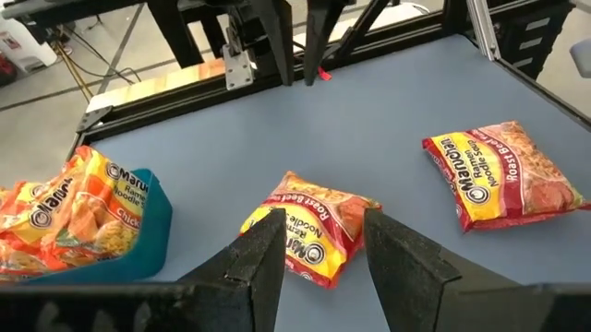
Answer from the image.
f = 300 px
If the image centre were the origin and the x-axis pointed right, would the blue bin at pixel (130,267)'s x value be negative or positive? Negative
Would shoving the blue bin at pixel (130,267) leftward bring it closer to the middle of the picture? No
